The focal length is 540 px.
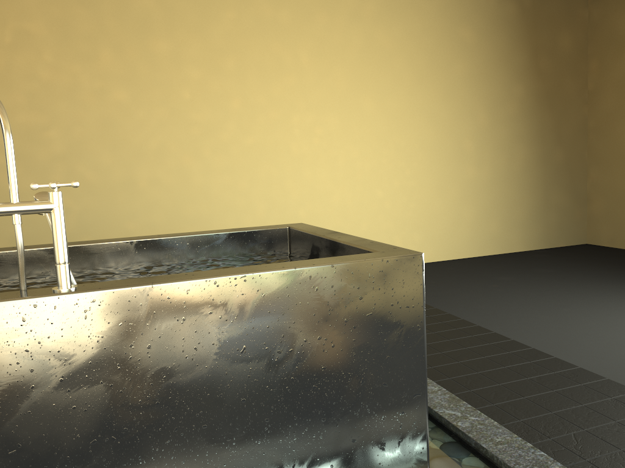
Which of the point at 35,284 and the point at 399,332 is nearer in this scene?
the point at 399,332

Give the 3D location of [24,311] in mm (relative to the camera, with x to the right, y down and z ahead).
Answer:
(-628, 188, 1181)

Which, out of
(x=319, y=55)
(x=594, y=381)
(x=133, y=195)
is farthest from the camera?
(x=319, y=55)

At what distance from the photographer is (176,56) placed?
4.45 m

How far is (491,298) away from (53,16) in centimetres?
391

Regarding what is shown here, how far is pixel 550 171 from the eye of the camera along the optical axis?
5.86 meters

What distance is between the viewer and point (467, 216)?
18.2ft

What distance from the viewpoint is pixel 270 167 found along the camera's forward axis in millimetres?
4798

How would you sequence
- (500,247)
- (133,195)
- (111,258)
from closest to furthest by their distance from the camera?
(111,258), (133,195), (500,247)

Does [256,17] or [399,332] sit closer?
[399,332]

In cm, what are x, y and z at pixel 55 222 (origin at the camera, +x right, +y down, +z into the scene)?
(-58, -1, 122)

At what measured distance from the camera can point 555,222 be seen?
594 cm

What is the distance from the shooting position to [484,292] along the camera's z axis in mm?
4095

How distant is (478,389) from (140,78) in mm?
3483

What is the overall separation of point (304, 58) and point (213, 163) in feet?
4.09

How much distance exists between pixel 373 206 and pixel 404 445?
12.3 feet

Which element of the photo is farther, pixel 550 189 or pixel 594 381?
pixel 550 189

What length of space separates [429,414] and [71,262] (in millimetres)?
1524

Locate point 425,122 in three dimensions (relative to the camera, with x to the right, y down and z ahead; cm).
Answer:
(110, -101, 529)

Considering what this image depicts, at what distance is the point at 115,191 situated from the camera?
4.38 meters

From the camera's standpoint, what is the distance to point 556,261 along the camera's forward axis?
203 inches

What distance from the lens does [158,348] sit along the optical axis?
129cm

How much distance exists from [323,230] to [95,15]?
3.17 m
